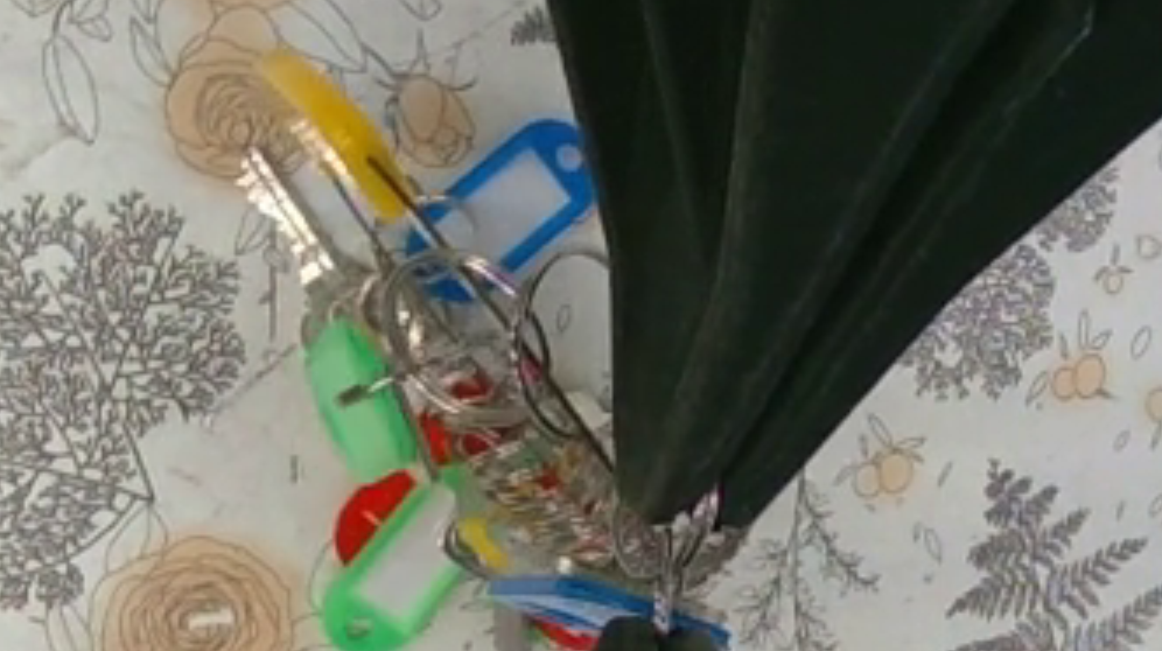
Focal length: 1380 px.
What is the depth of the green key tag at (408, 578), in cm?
29.4
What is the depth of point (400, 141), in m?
0.284
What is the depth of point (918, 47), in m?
0.095
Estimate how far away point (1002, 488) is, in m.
0.345
